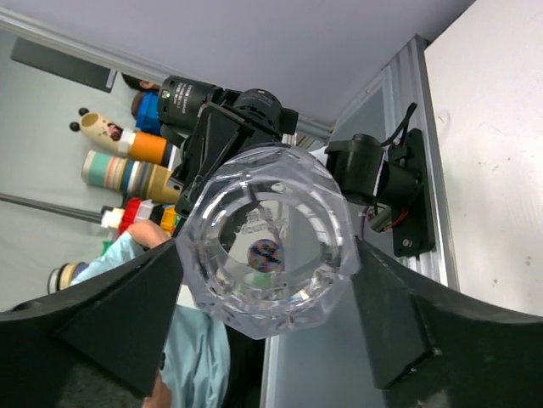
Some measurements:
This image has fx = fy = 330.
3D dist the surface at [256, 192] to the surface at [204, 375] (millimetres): 1011
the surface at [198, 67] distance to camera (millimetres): 708
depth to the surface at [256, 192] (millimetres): 116
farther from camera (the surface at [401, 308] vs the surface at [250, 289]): surface at [250, 289]
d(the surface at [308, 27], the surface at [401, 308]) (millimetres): 625
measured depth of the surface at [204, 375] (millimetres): 967
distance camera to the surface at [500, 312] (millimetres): 69
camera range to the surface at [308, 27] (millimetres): 605
